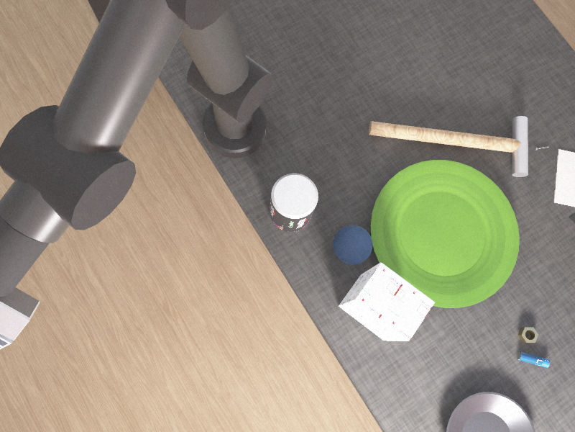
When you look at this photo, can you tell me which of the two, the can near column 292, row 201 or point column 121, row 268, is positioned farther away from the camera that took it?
Point column 121, row 268
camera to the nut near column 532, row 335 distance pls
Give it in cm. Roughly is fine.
87 cm
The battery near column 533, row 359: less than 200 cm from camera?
Yes
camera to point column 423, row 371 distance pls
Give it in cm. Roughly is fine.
85 cm
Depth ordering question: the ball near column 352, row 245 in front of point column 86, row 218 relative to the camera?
No
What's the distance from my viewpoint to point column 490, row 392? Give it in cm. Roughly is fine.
83 cm
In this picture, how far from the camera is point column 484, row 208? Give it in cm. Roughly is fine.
91 cm
